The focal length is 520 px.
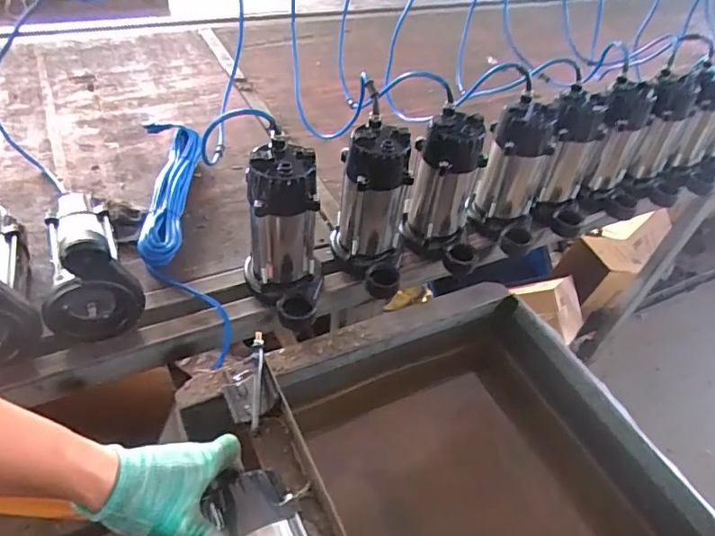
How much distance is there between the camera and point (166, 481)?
0.45 m

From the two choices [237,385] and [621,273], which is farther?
[621,273]

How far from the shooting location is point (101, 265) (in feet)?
2.14

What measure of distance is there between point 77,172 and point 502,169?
76.9 cm

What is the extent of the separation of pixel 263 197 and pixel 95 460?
1.202 feet

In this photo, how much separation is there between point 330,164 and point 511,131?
36.7cm

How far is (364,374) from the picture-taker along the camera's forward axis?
0.81 m

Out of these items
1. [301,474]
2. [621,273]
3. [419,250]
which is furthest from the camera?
[621,273]

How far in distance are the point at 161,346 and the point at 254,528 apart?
1.106 feet

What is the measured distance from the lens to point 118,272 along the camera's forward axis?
0.67 m

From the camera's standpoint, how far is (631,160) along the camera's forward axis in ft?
3.41

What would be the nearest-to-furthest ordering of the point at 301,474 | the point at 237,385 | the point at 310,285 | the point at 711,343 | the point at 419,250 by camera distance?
the point at 301,474 → the point at 237,385 → the point at 310,285 → the point at 419,250 → the point at 711,343

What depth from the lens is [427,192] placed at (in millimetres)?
832

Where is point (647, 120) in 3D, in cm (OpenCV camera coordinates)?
(52.0, -26.5, 93.5)

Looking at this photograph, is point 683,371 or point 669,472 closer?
point 669,472

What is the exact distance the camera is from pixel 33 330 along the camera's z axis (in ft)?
2.21

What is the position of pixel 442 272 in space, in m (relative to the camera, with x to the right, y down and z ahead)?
(0.150, 0.007, 0.914)

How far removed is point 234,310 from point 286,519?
0.34 metres

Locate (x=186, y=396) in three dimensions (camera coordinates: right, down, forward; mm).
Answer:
(-219, 164, 667)

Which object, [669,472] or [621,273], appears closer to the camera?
[669,472]

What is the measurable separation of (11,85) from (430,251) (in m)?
1.00

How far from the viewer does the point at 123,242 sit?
0.86 metres

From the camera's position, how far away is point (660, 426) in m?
1.77
